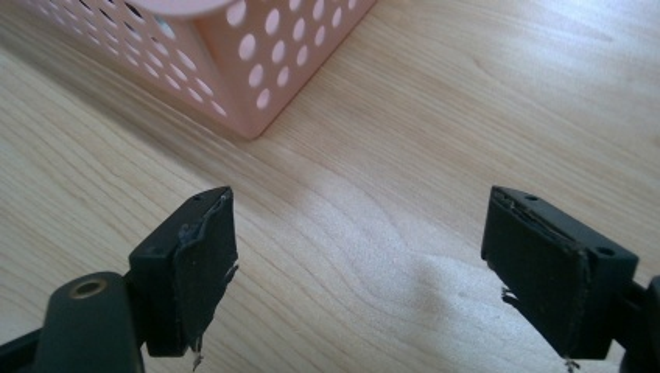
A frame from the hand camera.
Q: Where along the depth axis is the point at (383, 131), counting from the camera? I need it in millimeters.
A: about 170 mm
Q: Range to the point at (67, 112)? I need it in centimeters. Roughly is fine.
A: about 19 cm
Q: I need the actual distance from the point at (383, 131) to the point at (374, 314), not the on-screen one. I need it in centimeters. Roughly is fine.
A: about 9 cm
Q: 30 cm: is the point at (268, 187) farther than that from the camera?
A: nope
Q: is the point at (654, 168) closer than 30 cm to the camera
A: yep
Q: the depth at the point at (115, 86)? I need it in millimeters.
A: about 191 mm
